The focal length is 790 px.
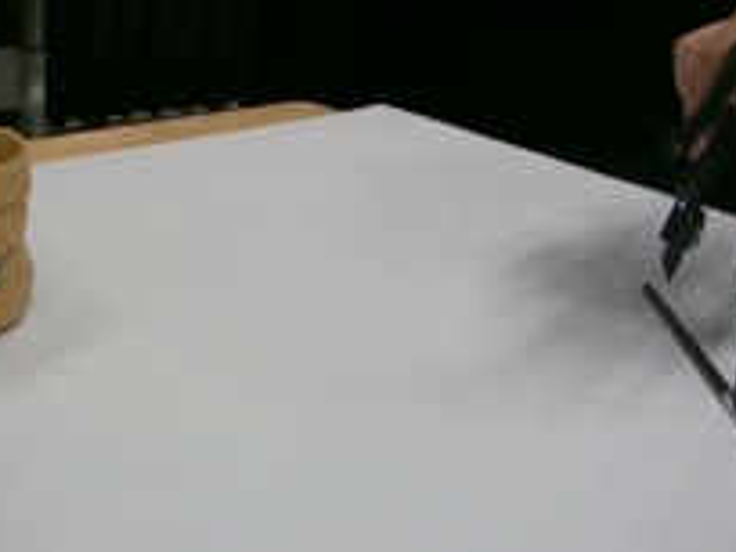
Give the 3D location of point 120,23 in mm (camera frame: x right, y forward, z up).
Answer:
(-784, 2373, 801)

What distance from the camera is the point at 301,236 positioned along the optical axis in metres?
0.47

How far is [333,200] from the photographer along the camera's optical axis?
0.53 metres

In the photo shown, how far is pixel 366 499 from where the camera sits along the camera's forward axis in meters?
0.28

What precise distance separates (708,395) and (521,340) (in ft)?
0.28

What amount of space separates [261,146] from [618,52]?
2.630 feet

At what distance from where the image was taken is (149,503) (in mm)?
250

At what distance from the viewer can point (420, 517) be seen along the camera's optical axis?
10.70 inches

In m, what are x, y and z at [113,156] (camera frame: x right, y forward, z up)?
(-0.181, 0.538, 0.085)

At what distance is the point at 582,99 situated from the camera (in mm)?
1286

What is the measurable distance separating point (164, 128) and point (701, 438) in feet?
1.62

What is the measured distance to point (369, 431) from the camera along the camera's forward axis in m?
0.31

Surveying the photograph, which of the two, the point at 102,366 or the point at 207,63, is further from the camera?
the point at 207,63

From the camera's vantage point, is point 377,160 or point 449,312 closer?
point 449,312

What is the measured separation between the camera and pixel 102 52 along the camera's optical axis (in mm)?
2370

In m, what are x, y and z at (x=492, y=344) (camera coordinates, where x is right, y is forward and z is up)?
(0.059, 0.390, -0.033)

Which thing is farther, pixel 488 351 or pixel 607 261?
pixel 607 261

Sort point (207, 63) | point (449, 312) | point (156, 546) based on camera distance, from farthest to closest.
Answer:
1. point (207, 63)
2. point (449, 312)
3. point (156, 546)

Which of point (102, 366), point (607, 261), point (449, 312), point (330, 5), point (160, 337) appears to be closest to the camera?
point (102, 366)

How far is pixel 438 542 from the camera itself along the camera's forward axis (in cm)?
26.3

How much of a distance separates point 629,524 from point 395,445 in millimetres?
85

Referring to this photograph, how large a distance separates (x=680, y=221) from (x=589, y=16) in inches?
36.70

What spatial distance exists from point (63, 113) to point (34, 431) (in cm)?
233.1
